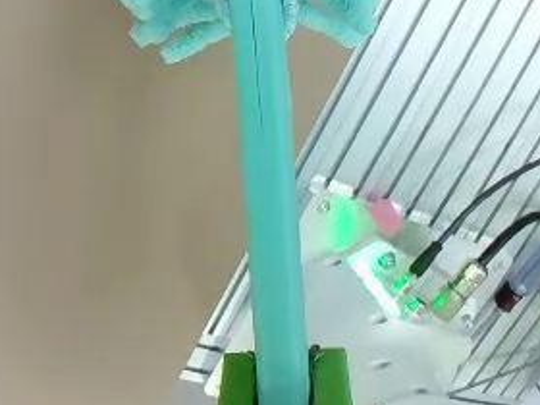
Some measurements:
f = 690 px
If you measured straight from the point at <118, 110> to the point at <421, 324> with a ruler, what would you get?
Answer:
Approximately 34.5 centimetres.
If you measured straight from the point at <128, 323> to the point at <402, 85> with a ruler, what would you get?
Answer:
Approximately 29.5 centimetres.
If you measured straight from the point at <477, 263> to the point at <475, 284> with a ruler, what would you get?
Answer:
Approximately 1.9 centimetres.
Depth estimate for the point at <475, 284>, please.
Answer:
Close to 60.6 centimetres.
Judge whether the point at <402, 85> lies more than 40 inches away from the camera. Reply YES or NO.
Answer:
NO
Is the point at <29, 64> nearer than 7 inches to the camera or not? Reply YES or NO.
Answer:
NO
